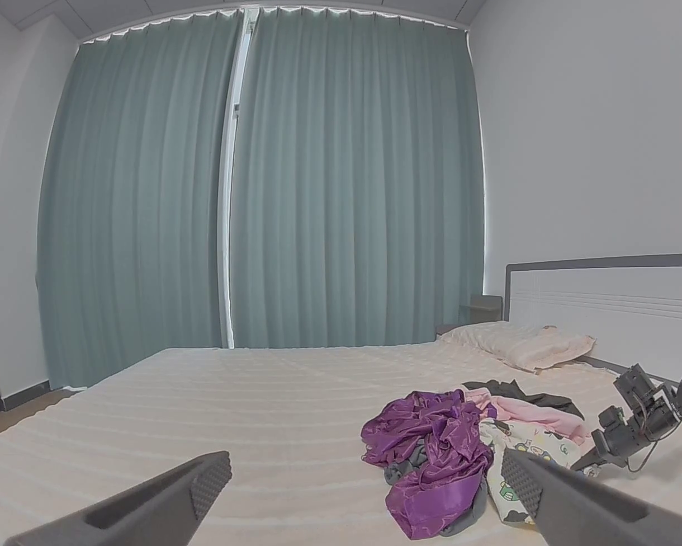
* **estimated 3D distance, the surface at column 126, row 305 to the surface at column 192, row 201:** 0.8m.
* **the surface at column 126, row 305 camera distance:** 1.7m.
* **depth offset the surface at column 118, row 156 relative to the surface at column 548, row 80:** 0.5m.
